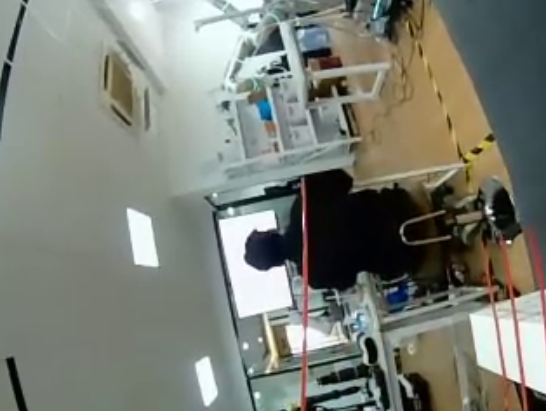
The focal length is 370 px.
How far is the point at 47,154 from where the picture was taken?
2293mm

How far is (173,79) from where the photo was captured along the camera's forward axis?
17.115ft

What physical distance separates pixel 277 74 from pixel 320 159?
138.7cm

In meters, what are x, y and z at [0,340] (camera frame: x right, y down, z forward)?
(-1.457, 0.630, 1.439)

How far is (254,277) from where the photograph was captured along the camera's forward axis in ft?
7.16

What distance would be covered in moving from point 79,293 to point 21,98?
1.46 meters

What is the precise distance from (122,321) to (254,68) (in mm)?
4006

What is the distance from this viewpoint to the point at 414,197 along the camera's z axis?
1.51m

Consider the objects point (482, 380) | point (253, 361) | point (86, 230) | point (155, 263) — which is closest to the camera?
point (482, 380)

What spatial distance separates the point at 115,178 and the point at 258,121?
7.128 ft

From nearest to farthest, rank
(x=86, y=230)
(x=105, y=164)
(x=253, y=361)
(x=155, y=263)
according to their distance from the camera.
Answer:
(x=86, y=230)
(x=105, y=164)
(x=155, y=263)
(x=253, y=361)

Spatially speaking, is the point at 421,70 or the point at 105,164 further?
the point at 105,164

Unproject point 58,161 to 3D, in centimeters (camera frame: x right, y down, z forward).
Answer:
(-161.9, -38.5, 242.3)

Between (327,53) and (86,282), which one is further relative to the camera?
(327,53)

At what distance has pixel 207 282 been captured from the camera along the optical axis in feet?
18.71

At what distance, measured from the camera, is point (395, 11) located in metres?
2.25

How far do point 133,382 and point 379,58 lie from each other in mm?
3517

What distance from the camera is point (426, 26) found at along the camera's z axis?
1.94 metres

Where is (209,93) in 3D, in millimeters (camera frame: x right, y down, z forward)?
(-905, -1600, 4987)

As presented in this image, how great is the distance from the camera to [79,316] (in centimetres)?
226.4

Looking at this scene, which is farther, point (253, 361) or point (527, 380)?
point (253, 361)

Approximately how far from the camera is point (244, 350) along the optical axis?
5.93m

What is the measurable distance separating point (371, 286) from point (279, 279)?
2.046 ft
